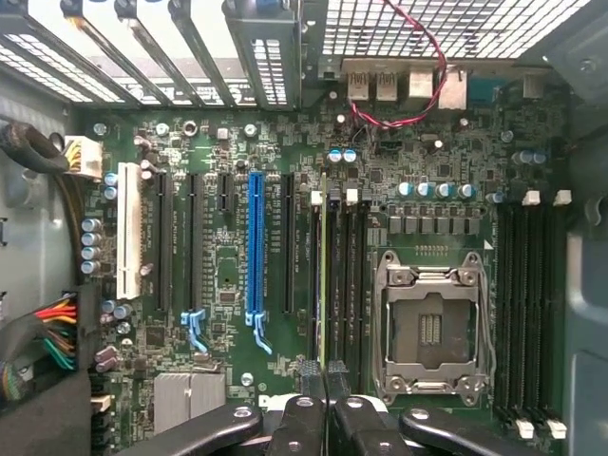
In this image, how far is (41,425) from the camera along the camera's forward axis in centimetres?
18.2

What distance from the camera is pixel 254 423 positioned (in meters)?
0.086

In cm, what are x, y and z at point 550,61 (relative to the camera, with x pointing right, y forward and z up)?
(13.3, 19.9, 9.2)

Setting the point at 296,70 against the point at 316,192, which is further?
the point at 316,192

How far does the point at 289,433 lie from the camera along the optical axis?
0.269ft

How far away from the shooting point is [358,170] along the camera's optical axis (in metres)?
0.247

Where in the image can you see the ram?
[323, 267]

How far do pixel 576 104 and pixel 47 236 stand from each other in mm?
343

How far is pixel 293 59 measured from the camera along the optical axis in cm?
17.0

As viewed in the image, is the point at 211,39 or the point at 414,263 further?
the point at 414,263

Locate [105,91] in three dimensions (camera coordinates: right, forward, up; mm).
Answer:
(-116, 217, 82)

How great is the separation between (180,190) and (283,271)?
87mm

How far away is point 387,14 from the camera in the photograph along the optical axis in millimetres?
168

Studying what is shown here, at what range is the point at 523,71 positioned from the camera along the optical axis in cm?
22.3

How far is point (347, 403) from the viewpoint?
3.94 inches

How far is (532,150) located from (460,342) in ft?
0.449

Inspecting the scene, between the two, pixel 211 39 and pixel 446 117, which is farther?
pixel 446 117

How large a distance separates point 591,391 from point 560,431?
0.032 meters
